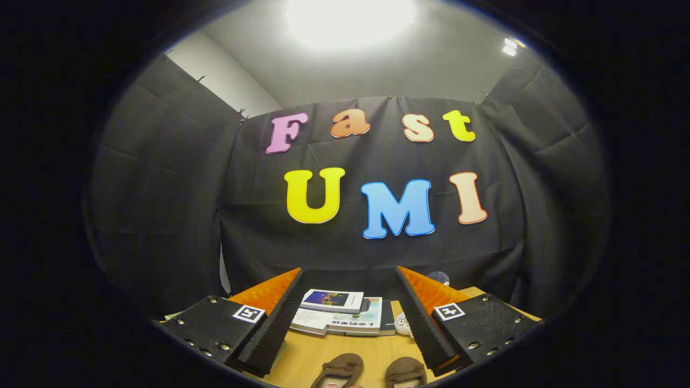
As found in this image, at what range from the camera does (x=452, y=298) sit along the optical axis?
0.081 metres

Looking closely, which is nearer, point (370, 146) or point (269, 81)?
point (370, 146)

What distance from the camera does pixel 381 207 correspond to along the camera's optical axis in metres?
0.848

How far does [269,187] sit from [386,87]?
2.027 m

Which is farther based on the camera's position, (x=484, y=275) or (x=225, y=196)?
(x=225, y=196)

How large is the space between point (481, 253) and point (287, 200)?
1.089 meters

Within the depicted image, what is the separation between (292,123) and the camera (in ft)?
3.431

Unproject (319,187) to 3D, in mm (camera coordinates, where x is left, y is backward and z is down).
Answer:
(157, -919, -82)

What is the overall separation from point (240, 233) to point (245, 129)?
0.889m

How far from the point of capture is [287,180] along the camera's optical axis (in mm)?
949

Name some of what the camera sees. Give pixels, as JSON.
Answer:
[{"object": "counter", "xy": [307, 358]}]

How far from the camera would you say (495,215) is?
709 millimetres

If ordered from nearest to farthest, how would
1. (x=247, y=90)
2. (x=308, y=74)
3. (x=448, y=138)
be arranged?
(x=448, y=138) → (x=247, y=90) → (x=308, y=74)

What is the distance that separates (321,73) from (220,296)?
2718mm

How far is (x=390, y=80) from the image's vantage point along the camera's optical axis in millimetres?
1666

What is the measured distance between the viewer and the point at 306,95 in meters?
2.007

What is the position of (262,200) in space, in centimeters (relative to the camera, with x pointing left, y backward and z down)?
(51.0, -94.3, -0.4)

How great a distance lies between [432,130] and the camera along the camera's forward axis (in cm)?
89.0
